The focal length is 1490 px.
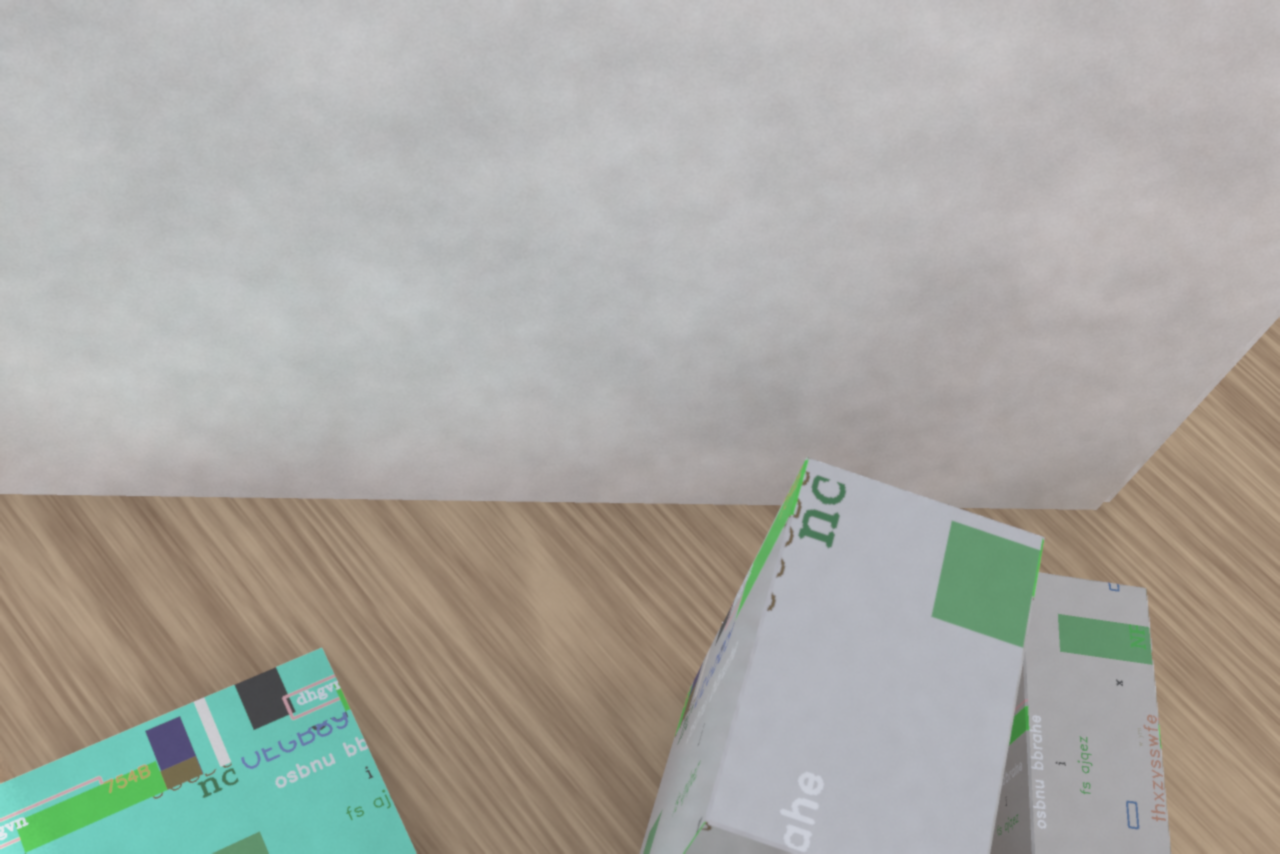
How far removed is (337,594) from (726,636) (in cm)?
15.8

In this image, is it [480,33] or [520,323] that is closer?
[480,33]

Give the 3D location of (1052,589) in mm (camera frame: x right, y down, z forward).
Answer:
(144, 57, 519)

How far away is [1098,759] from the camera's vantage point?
490 millimetres

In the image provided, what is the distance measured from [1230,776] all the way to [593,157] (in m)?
0.336

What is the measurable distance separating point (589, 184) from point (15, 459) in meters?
0.238

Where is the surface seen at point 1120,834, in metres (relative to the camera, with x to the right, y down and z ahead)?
(0.154, 0.131, 0.478)

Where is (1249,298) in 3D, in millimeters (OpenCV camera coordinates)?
(189, -40, 461)

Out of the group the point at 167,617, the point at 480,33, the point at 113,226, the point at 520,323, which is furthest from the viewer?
the point at 167,617

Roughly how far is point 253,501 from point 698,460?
0.161 m

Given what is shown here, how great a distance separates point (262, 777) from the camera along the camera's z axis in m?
0.472

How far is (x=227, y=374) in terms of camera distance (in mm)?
466

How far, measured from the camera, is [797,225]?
41.6 centimetres

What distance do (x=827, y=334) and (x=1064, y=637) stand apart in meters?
0.141

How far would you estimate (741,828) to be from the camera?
326mm

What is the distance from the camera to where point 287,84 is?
356 millimetres

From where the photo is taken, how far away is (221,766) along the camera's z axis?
0.472m

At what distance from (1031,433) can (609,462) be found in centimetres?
15.0

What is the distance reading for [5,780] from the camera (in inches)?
18.77

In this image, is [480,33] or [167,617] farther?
[167,617]

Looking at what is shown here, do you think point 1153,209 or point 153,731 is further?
point 153,731

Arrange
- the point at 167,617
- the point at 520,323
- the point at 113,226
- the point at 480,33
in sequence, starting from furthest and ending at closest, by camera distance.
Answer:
the point at 167,617, the point at 520,323, the point at 113,226, the point at 480,33

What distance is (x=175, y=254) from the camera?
1.348ft
